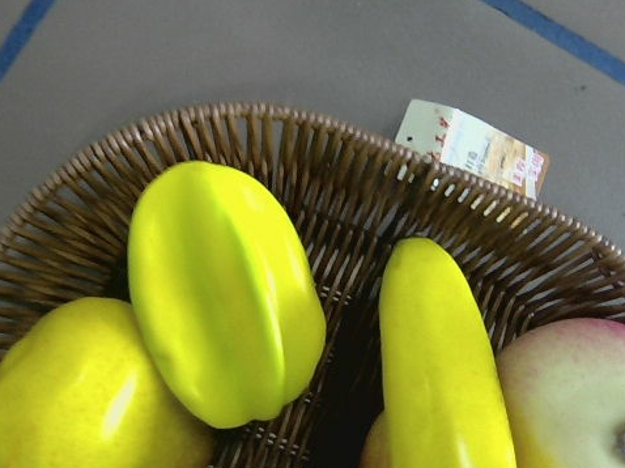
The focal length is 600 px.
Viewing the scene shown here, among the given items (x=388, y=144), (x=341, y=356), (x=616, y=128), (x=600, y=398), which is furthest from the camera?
(x=616, y=128)

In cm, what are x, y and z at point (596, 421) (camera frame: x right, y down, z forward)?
(9.3, 6.1, 20.5)

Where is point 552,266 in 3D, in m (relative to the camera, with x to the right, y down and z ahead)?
(0.102, 0.013, 0.264)

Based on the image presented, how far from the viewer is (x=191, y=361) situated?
0.206 metres

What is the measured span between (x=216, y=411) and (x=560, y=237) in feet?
0.507

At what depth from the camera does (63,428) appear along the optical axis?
0.195 m

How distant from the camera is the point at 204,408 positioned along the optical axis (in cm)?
21.0

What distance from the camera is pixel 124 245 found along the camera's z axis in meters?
0.262

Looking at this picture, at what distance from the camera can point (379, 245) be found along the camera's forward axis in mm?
275

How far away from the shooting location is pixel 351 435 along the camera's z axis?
27.2 cm

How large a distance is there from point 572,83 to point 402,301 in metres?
0.153

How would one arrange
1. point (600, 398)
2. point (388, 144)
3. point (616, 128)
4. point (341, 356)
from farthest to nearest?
point (616, 128) > point (341, 356) > point (388, 144) > point (600, 398)

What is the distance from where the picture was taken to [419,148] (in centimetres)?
28.1

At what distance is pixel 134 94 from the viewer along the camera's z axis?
0.920 ft

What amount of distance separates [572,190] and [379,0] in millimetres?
129

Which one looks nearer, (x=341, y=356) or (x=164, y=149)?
(x=164, y=149)

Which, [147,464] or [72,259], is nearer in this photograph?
[147,464]

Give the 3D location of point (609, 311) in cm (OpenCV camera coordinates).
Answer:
(12.4, 3.2, 26.1)

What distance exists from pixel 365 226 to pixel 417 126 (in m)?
0.055

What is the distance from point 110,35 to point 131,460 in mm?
190

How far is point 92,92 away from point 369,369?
7.16 inches

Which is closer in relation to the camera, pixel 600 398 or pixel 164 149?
pixel 600 398

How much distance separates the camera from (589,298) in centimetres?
26.5
